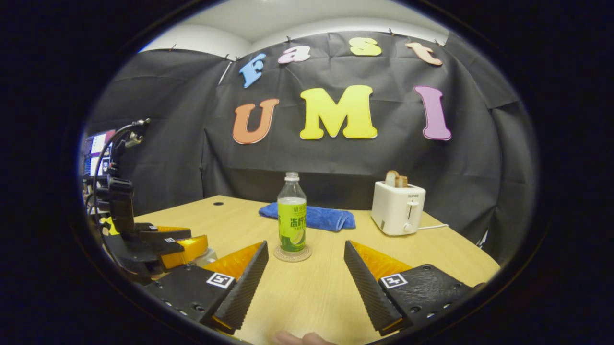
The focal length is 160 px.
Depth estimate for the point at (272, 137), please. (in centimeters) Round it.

73 centimeters

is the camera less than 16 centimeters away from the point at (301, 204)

no

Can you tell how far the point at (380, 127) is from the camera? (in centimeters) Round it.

56 centimeters

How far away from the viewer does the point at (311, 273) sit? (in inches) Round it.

10 inches

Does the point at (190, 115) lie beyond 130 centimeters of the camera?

no

